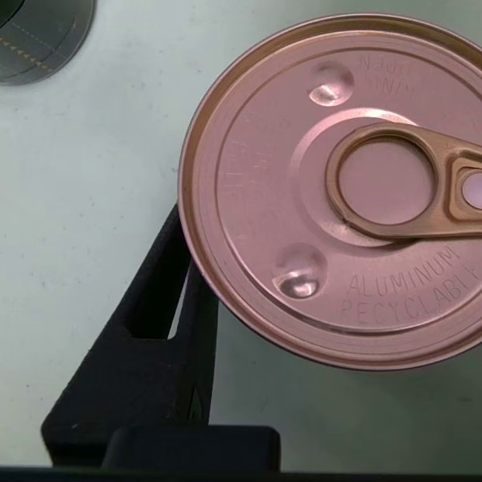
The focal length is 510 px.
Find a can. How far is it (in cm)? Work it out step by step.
Location: (371, 178)
Opposite edges: (371, 14), (371, 369)
Size in the image = 369 - 14 = 355 px
Actual size ≈ 6.1 cm
Depth = focal length × actual size / size in the image = 510 × 6.1 / 355 = 8.8 cm
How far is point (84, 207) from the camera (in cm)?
12.8
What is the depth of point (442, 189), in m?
0.082
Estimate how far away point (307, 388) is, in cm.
11.8
